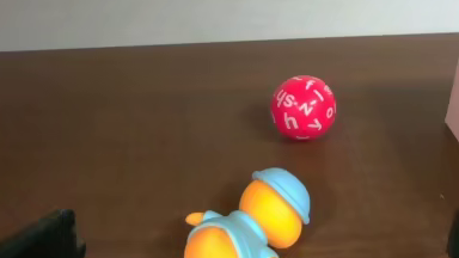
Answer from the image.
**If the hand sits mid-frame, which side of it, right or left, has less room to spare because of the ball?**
Right.

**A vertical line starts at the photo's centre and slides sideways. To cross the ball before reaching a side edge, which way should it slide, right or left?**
Right.

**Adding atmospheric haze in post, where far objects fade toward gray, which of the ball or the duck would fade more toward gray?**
The ball.

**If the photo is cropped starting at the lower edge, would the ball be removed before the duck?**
No.

